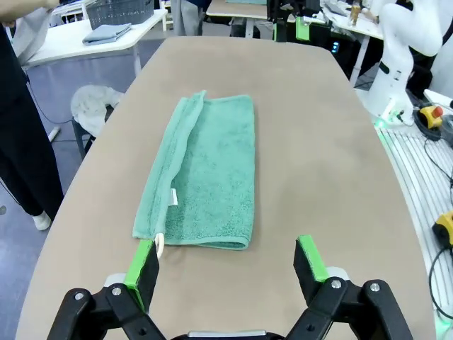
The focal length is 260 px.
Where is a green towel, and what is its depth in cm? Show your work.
Position in the image: (205, 159)
Edges: (153, 164), (253, 174)
Apparent size = √((253 − 153)² + (174 − 164)²) = 100 px
Real size ≈ 16.8 cm
Distance from the camera = focal length × real size ÷ apparent size = 260 × 16.8 ÷ 100 = 43.7 cm
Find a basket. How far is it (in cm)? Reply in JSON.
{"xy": [104, 12], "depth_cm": 96.0}
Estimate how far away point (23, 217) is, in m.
1.303
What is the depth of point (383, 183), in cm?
41.2
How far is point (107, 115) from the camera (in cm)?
128.3
